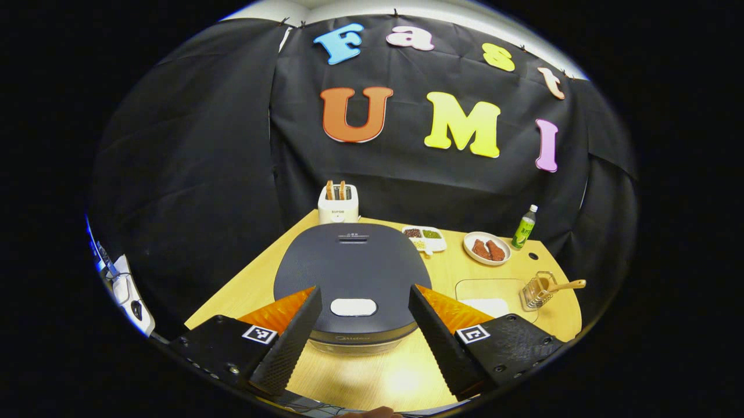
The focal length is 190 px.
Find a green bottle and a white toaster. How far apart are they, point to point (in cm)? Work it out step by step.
Green bottle: pixel (524, 219), depth ~ 52.3 cm
White toaster: pixel (337, 205), depth ~ 52.2 cm
Gap in the image plane ~ 68.1 cm
Depth gap = 52.3 - 52.2 = 0.1 cm
Distance = sqrt(gap in the image plane**2 + depth gap**2) = sqrt(68.1**2 + 0.1**2) = 68.1 cm
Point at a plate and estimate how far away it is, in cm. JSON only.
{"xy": [487, 249], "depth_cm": 56.4}
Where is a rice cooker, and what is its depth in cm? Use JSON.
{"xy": [353, 279], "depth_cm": 20.1}
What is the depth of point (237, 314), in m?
0.249
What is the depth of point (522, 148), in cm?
59.3
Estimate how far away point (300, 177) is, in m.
0.840
